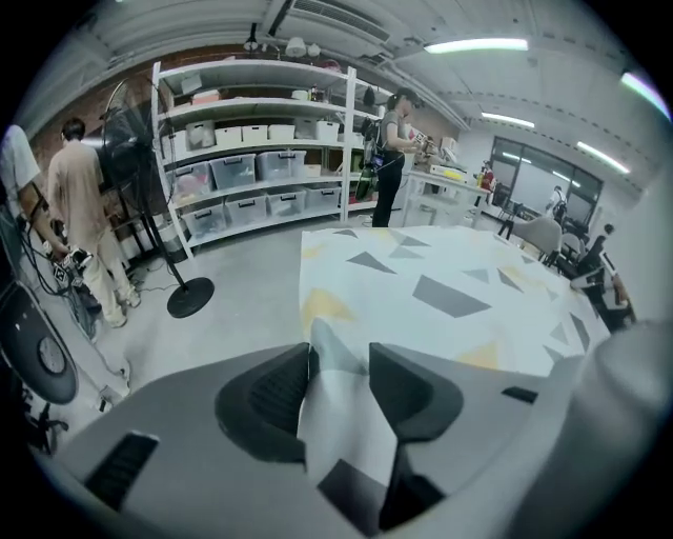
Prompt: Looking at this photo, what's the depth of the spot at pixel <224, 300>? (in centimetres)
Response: 98.9 centimetres

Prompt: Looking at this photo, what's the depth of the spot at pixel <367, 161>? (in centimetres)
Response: 130.9 centimetres

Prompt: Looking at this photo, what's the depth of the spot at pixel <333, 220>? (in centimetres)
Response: 217.0 centimetres

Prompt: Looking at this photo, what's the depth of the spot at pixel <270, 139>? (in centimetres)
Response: 124.4 centimetres

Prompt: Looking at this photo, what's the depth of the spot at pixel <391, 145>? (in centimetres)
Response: 109.4 centimetres

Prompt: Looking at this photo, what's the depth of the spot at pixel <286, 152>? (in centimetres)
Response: 125.8 centimetres

